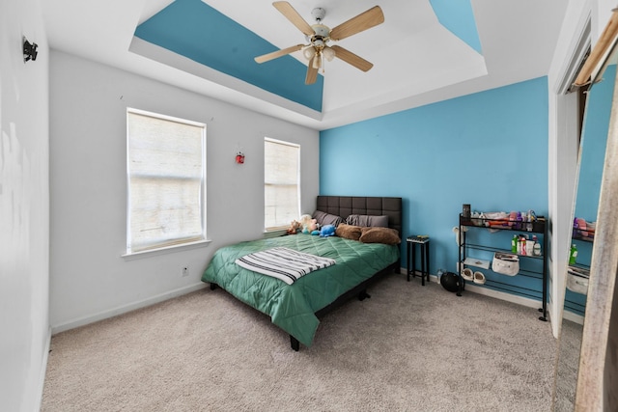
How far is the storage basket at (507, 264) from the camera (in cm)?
259.4
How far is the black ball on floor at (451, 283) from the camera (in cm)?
302.5
